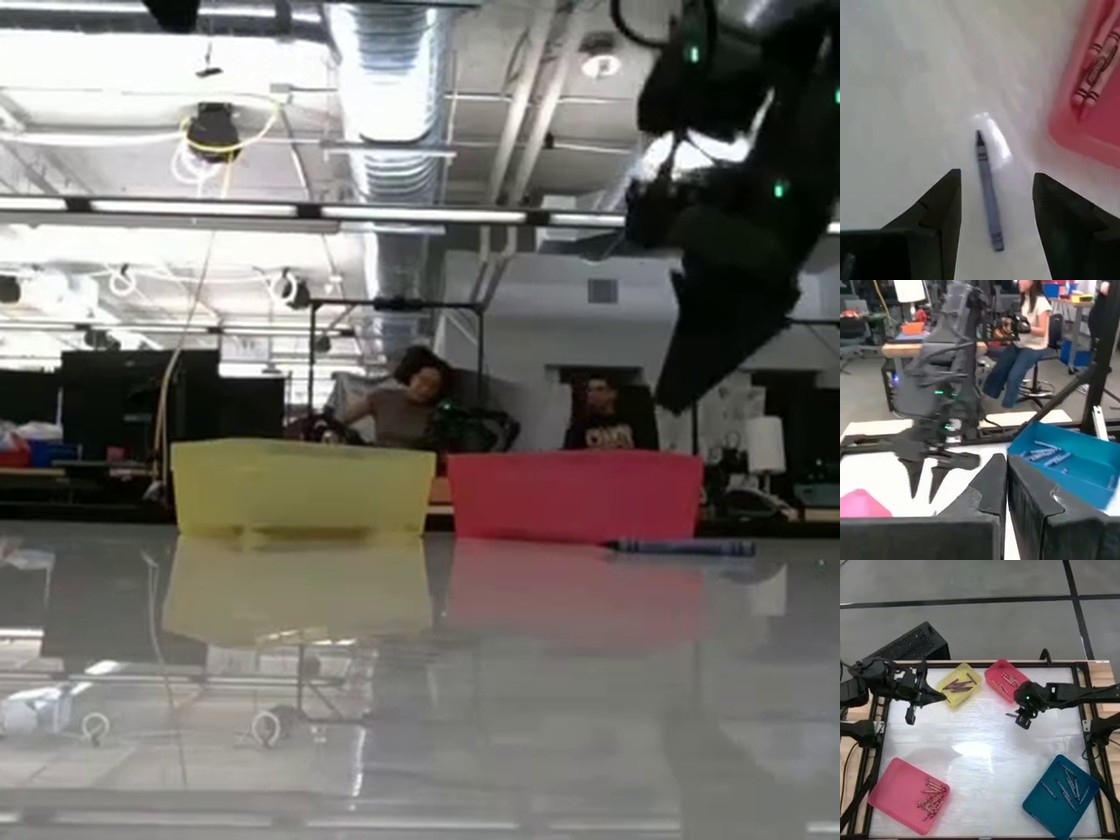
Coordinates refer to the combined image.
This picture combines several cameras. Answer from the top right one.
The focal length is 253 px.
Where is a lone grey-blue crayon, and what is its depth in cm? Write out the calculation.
Pixel: (988, 191)
Edges: (978, 130), (999, 251)
Size in pixels = sqrt((999 - 978)^2 + (251 - 130)^2) = 123 px
Actual size ≈ 10.8 cm
Distance from the camera = focal length * actual size / size in pixels = 253 * 10.8 / 123 = 22.2 cm
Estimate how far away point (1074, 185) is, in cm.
22.7
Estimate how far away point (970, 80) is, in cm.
24.6
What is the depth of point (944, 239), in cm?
6.2
